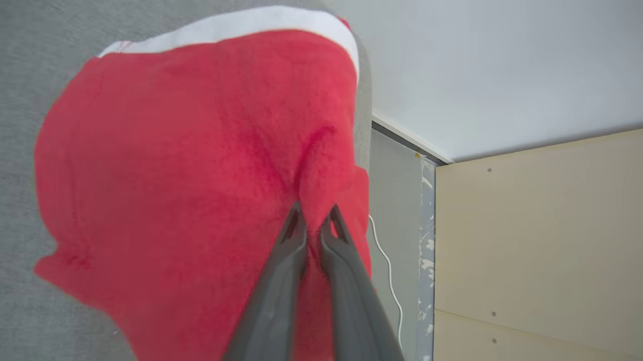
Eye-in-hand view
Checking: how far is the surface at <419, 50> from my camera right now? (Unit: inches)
The surface at <419, 50> sits about 20 inches away.

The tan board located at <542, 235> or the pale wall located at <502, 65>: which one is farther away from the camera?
The tan board is the farther one.

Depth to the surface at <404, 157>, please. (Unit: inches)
Roughly 37 inches.

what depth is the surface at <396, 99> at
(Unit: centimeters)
Around 68 centimeters.

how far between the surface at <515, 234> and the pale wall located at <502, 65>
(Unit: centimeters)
~56 centimeters

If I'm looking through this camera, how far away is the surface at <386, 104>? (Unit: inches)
Somewhere near 28 inches.

